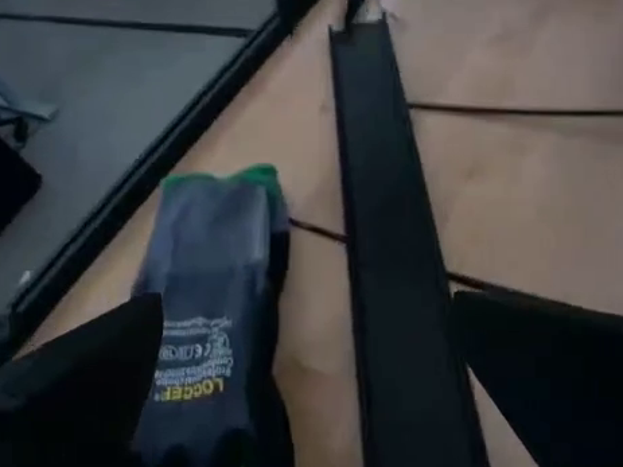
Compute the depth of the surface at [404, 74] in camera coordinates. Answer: 13.7 in
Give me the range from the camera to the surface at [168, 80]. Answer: 79.3 in
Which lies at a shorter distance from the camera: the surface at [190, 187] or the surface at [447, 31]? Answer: The surface at [190, 187]
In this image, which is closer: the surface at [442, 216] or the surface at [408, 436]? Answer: The surface at [408, 436]
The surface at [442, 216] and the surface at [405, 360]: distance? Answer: 3.6 in
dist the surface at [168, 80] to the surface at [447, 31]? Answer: 75.3 in
